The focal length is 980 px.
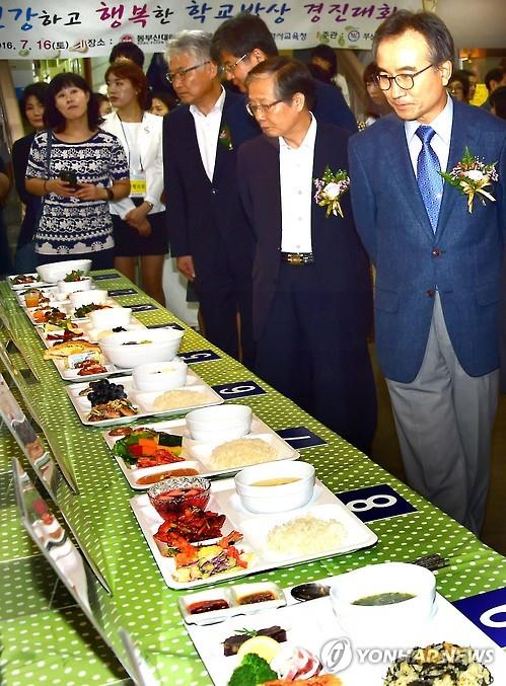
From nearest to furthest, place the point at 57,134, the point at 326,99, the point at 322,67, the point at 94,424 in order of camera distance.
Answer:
1. the point at 94,424
2. the point at 326,99
3. the point at 57,134
4. the point at 322,67

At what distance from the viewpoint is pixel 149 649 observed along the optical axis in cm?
120

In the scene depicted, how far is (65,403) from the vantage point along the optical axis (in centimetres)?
227

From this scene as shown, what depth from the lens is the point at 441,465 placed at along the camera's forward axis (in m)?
2.73

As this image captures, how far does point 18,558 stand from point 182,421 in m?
0.59

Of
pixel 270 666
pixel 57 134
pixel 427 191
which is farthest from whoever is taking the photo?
pixel 57 134

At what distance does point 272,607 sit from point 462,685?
30 cm

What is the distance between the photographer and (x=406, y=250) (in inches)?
102

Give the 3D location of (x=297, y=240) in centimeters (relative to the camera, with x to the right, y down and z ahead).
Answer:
(15, -35, 331)

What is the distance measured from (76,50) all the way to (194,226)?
6.79ft

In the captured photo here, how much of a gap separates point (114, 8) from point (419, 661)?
5503 millimetres

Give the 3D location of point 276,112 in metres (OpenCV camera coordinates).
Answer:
(0.07, -0.73, 3.11)

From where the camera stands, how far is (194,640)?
1.18 metres

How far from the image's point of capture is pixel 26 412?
2209 mm

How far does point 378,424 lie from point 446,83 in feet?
7.14

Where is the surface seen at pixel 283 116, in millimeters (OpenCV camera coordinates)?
(97, -724, 3117)

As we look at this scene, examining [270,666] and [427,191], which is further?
[427,191]

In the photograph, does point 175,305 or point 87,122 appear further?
point 175,305

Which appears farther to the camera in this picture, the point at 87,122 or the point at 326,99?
the point at 87,122

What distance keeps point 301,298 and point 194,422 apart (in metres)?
1.52

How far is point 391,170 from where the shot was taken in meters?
2.55

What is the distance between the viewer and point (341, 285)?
131 inches

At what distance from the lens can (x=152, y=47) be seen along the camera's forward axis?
599 cm
